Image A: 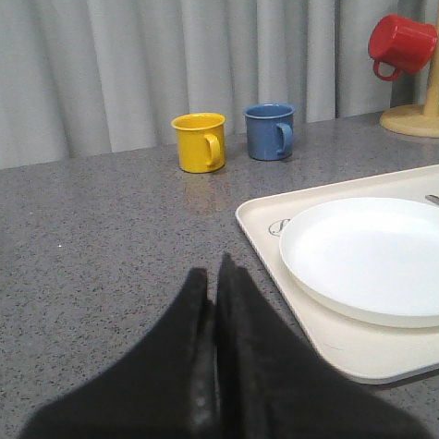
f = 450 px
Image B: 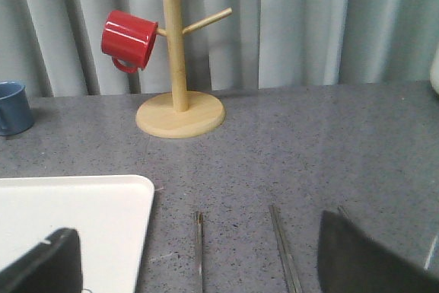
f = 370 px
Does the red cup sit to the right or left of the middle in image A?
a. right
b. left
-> a. right
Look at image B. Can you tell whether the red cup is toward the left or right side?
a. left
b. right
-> a. left
